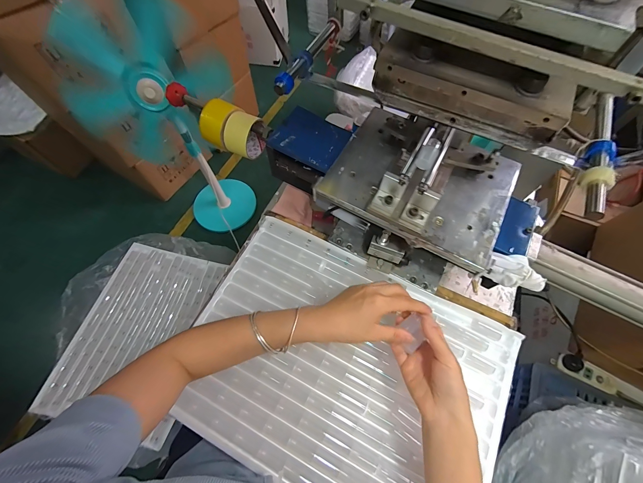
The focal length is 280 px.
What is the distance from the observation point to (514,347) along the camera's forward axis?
42.4 centimetres

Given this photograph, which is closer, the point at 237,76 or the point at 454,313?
the point at 454,313

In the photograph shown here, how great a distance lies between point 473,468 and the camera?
28.0 cm

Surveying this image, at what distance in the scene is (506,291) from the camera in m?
0.559

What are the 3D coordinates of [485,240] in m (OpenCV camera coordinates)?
(0.220, -0.002, 0.373)

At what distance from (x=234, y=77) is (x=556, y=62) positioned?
1.324 meters

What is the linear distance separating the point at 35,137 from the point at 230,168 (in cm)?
76.3

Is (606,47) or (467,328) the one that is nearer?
(606,47)

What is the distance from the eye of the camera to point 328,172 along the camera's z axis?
41.7 centimetres

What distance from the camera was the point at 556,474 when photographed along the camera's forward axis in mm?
473

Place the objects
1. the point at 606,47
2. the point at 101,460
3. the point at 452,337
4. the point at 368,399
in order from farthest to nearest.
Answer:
the point at 452,337 → the point at 368,399 → the point at 101,460 → the point at 606,47

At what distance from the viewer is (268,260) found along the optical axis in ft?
1.556

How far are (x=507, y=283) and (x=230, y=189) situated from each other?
3.774 feet

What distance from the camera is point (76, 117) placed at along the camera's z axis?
0.898 m

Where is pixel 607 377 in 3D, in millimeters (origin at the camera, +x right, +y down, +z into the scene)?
(702, 334, 681)

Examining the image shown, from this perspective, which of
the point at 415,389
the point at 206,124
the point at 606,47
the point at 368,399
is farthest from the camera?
the point at 206,124

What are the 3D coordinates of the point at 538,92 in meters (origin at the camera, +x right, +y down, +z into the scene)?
(0.186, -0.127, 0.238)

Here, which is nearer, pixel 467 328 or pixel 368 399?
pixel 368 399

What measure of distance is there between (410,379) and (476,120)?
0.295m

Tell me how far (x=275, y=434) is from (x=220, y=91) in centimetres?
129.6

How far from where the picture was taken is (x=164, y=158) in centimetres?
115.8

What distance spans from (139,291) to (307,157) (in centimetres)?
67.4

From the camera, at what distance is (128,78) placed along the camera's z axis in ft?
2.220
